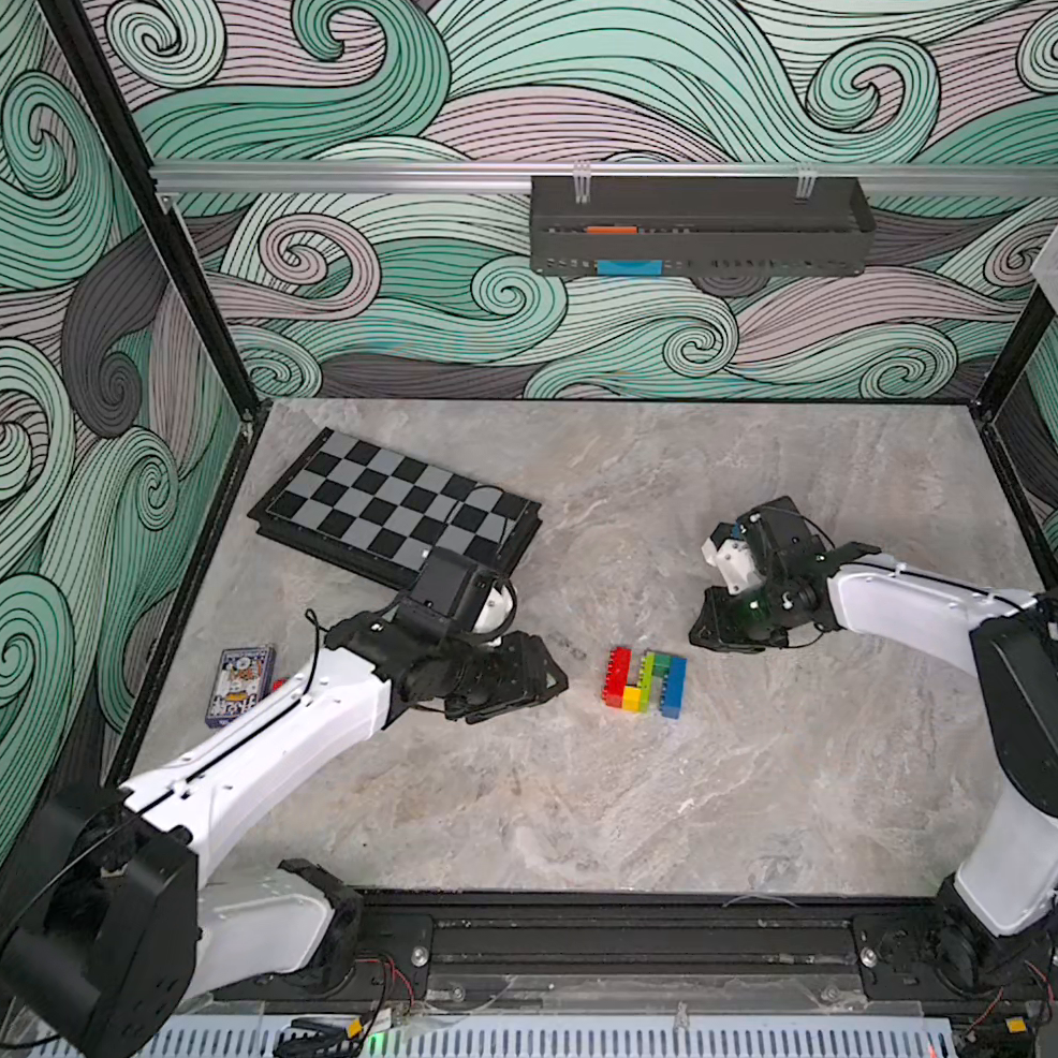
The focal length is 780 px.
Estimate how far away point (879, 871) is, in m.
0.804
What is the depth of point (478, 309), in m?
1.153
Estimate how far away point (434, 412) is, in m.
1.225
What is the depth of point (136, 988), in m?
0.405
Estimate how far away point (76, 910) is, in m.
0.434
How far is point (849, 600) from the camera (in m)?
0.669
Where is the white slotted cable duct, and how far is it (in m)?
(172, 1042), 0.708 m
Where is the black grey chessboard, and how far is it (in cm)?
(365, 505), 106.4 cm
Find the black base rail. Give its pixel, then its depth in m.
(434, 953), 0.752 m
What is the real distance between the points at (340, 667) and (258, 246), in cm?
71.8
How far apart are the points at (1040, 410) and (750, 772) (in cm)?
70.6
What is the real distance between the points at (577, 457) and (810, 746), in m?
0.513
